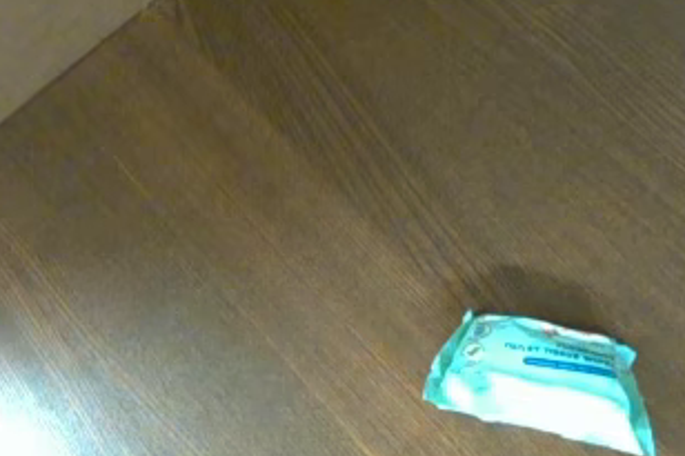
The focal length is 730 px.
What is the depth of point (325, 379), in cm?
44.9
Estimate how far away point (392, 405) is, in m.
0.441
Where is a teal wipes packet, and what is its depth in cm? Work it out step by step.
Position in the image: (534, 374)
Endpoints: (441, 354), (641, 400)
Size in pixels = sqrt((641 - 441)^2 + (400 - 354)^2) = 205 px
Actual size: about 11.0 cm
Distance = focal length * actual size / size in pixels = 730 * 11.0 / 205 = 39.2 cm
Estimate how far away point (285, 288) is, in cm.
47.0
